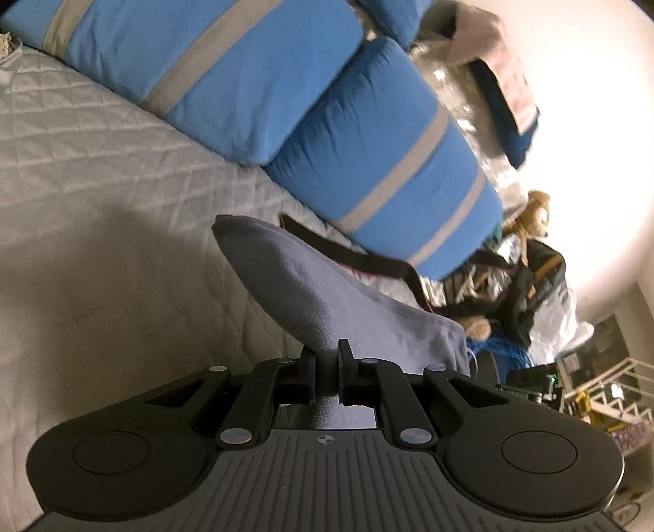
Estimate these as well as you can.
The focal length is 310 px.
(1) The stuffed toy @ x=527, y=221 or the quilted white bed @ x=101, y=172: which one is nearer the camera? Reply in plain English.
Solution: Measured from the camera, the closer of the stuffed toy @ x=527, y=221 and the quilted white bed @ x=101, y=172 is the quilted white bed.
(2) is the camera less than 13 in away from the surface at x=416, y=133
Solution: No
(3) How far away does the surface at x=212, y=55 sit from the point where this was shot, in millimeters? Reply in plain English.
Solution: From the lens, the surface at x=212, y=55 is about 291 mm away.
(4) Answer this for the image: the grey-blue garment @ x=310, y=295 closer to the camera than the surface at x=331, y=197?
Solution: Yes
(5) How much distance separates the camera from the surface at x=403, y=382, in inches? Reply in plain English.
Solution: The surface at x=403, y=382 sits 3.3 in from the camera.
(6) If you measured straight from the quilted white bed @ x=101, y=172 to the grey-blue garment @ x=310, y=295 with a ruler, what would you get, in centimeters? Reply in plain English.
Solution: In the real scene, the quilted white bed @ x=101, y=172 and the grey-blue garment @ x=310, y=295 are separated by 27.6 cm, point to point.
